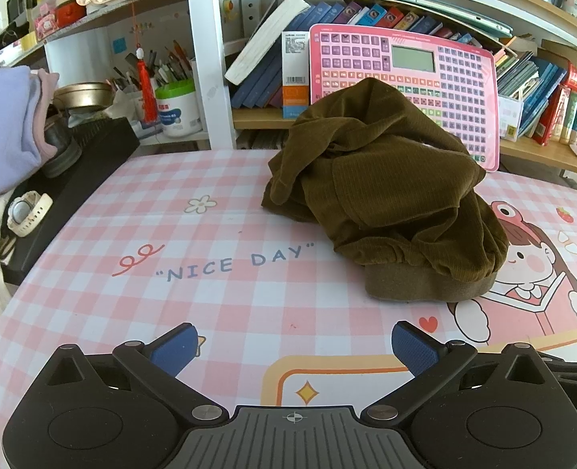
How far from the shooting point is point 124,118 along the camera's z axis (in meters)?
0.473

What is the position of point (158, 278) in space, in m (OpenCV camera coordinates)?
(-0.121, 0.039, 0.258)

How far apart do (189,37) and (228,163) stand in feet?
1.356

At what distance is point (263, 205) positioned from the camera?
0.332 metres

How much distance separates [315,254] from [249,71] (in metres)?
0.272

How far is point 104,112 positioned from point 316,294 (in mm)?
553

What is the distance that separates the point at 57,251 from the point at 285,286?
296mm

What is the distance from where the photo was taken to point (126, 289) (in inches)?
9.79

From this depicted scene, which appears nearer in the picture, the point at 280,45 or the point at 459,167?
the point at 459,167

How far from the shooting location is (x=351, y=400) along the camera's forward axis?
6.70 inches

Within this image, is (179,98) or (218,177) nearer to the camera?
(218,177)

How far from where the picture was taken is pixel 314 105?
0.942 feet

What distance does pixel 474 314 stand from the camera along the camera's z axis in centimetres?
21.0

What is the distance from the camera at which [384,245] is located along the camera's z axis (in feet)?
0.710

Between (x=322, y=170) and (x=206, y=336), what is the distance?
166 millimetres

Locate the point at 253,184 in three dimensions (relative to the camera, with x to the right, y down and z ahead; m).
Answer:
(-0.044, -0.063, 0.371)

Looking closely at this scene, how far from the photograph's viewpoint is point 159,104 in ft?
1.561

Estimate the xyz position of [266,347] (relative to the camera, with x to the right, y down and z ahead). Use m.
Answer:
(-0.016, 0.080, 0.204)

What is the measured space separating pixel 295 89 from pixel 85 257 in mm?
361

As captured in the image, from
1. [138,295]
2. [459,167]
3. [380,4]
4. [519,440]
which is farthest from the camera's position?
[380,4]

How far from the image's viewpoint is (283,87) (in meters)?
0.411

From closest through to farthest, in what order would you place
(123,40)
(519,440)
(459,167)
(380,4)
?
(519,440) → (459,167) → (380,4) → (123,40)

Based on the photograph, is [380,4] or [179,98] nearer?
[380,4]
